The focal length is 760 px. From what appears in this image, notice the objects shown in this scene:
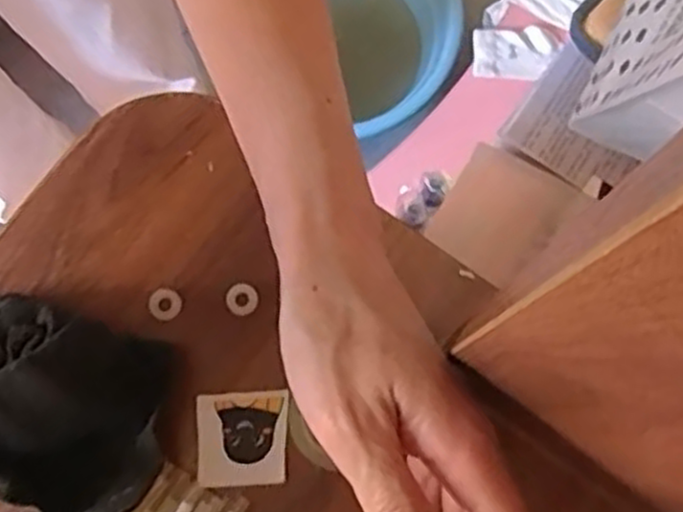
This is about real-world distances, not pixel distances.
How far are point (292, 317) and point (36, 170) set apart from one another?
65.5 centimetres

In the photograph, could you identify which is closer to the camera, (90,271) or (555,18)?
(90,271)

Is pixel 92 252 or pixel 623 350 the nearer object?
pixel 623 350

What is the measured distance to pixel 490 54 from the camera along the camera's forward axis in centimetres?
99.9

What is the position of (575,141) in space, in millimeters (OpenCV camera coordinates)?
(221, -109, 714)

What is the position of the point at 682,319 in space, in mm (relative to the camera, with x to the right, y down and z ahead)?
(41, 8, 90)

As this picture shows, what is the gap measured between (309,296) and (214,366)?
0.12m

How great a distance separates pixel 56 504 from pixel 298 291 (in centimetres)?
15.9

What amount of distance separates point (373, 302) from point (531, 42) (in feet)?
2.77

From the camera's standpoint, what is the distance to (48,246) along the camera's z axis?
1.192 ft

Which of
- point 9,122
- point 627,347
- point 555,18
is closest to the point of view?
point 627,347

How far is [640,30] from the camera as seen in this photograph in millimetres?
246

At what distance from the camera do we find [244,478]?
0.34 meters

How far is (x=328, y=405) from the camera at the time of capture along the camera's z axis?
0.23m

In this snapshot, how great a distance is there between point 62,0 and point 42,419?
45.0cm

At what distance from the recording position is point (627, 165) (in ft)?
2.33

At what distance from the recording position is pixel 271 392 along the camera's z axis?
13.51 inches

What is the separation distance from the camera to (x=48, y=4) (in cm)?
67.1

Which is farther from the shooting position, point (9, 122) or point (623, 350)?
point (9, 122)

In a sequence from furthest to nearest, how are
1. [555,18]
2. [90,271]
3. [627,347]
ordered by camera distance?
1. [555,18]
2. [90,271]
3. [627,347]

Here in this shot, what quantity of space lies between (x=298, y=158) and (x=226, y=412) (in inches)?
5.39

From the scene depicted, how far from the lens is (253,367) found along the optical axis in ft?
1.14

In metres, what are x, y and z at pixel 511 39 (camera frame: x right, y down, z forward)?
(0.223, -0.285, 0.999)
